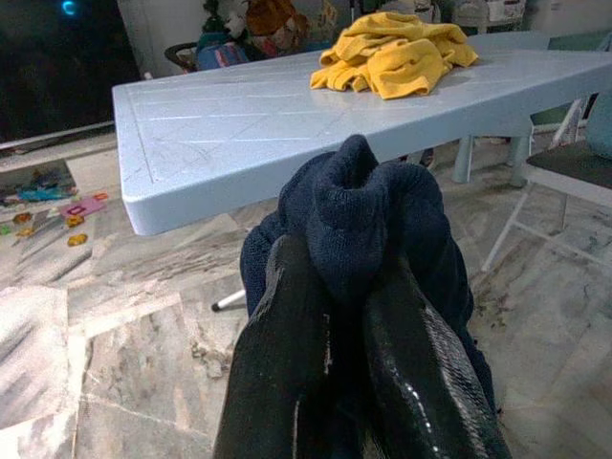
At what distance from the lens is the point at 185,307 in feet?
4.172

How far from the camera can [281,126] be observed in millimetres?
502

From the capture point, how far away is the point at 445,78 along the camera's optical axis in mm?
605

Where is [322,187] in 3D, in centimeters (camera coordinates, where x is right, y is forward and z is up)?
(0.3, 7.3, 0.8)

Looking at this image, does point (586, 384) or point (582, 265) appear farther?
point (582, 265)

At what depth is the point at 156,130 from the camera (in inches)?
22.13

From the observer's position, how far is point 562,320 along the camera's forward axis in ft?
3.541

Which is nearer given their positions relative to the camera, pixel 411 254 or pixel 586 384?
pixel 411 254

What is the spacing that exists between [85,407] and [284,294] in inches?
46.23

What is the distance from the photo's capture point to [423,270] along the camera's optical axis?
0.325ft

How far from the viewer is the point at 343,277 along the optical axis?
0.221 feet

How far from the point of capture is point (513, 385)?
0.937m

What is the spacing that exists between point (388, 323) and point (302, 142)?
1.293 feet

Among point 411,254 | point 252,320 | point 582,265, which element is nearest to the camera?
point 252,320

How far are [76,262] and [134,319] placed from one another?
509mm

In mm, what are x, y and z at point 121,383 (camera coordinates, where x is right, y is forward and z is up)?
(-498, 1045, -416)

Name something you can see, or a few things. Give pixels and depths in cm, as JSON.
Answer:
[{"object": "cloth", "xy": [356, 206], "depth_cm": 6.9}]

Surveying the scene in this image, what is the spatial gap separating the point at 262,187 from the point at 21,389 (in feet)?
3.600
